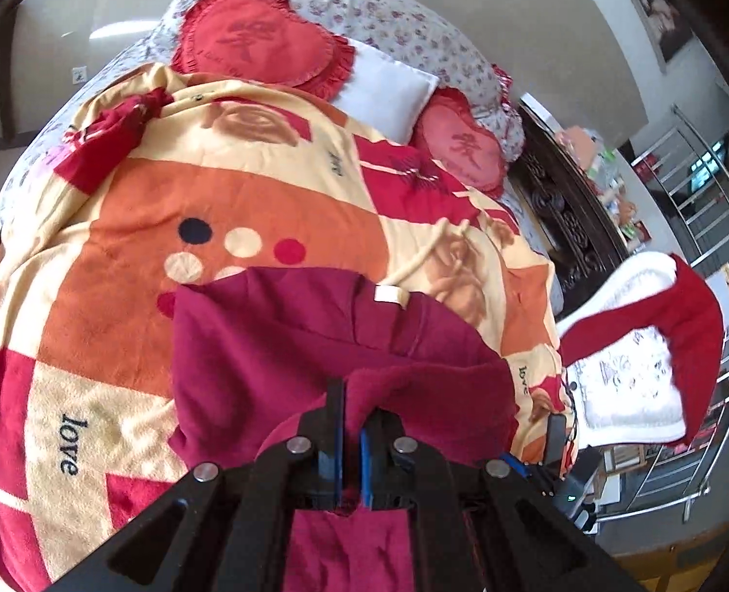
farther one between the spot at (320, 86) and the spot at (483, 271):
spot at (320, 86)
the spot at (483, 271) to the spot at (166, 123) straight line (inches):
20.5
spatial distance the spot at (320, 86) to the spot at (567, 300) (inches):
46.1
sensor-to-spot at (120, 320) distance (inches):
7.6
